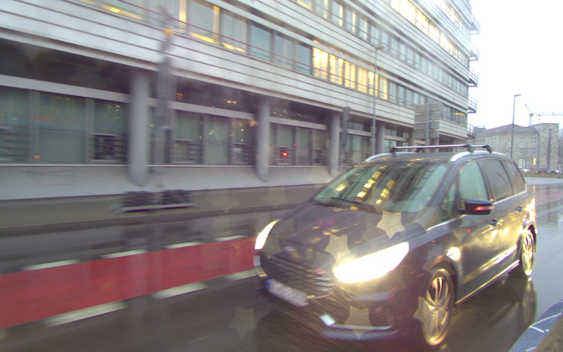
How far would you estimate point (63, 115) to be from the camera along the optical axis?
418 inches

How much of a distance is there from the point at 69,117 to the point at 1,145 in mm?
1993

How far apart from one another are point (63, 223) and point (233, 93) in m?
9.37

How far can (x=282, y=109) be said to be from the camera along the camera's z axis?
1760 cm

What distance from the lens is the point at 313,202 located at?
4.25 metres

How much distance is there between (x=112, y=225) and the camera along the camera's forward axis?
8004 millimetres

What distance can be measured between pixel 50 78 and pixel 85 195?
3716mm

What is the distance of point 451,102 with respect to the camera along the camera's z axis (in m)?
33.5

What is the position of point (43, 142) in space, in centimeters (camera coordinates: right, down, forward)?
(-744, -101, 1015)

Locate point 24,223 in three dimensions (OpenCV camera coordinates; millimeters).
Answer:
(-5574, 987, 7081)

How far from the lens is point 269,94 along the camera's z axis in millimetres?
15243

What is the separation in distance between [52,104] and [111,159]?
240 cm

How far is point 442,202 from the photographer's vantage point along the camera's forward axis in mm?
4032

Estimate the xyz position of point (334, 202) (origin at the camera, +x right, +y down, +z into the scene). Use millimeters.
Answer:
(678, 324, 4252)

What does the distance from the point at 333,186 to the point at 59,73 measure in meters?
10.3

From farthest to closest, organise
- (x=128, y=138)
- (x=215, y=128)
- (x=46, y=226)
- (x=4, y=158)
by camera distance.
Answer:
(x=215, y=128), (x=128, y=138), (x=4, y=158), (x=46, y=226)

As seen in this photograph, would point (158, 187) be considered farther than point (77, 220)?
Yes

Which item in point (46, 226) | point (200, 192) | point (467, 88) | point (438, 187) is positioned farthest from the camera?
point (467, 88)

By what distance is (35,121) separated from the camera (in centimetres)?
983

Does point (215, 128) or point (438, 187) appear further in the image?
point (215, 128)

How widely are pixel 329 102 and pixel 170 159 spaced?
9.56 metres

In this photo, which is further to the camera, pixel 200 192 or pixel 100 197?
pixel 200 192

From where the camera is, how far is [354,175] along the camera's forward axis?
4635 millimetres
